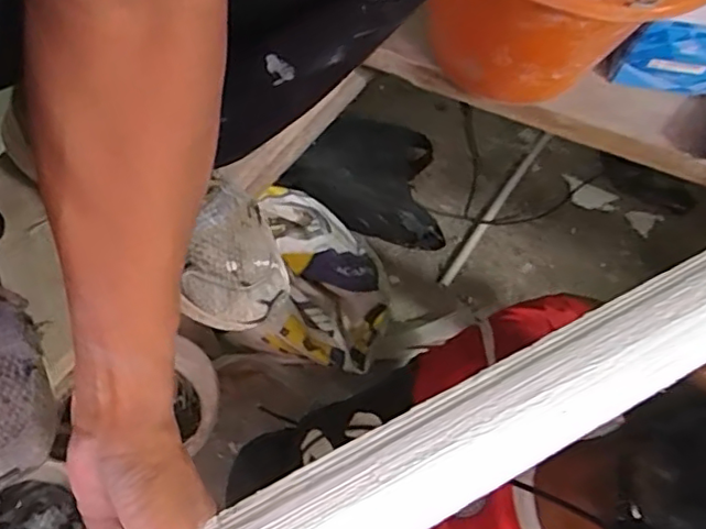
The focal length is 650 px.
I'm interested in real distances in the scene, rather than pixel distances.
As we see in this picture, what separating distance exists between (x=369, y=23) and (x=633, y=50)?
15.06 inches

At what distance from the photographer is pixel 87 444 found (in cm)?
36.1

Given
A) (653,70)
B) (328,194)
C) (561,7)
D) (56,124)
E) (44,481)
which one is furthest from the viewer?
(328,194)

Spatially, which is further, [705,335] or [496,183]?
[496,183]

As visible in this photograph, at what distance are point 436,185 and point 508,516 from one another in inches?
42.05

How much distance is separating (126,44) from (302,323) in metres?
0.931

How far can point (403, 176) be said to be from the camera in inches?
60.94

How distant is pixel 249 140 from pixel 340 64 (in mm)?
77

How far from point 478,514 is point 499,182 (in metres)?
1.077

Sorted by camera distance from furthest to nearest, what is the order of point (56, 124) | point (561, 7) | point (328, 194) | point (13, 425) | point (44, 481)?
point (328, 194) → point (44, 481) → point (561, 7) → point (13, 425) → point (56, 124)

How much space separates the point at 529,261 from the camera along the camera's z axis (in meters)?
1.525

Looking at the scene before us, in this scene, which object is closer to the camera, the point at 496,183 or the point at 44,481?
the point at 44,481

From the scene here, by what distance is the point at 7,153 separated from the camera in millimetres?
536

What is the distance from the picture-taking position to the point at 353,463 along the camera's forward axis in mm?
421

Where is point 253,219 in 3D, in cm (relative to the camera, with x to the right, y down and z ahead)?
(-8.2, -3.6, 51.9)

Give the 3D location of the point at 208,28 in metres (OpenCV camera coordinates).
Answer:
(-0.065, -0.105, 0.285)

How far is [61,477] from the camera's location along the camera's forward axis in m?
1.036

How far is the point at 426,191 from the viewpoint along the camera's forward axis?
1.597 metres

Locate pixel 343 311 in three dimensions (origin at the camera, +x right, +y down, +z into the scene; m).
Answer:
(-0.025, 0.090, 1.226)

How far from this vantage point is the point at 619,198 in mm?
1620

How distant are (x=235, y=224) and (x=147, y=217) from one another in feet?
0.616

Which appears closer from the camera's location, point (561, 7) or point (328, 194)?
point (561, 7)

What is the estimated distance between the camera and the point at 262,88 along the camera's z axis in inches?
14.53
